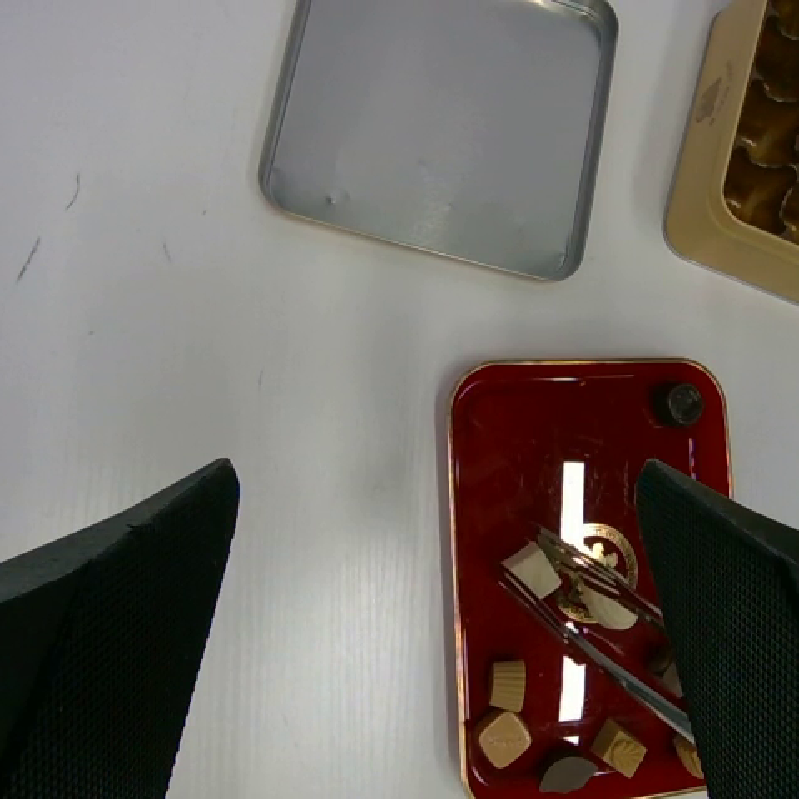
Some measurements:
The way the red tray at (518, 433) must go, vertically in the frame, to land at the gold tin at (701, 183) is up.
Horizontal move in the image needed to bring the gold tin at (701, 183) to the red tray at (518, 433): left.
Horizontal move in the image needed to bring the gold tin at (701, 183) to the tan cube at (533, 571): left.
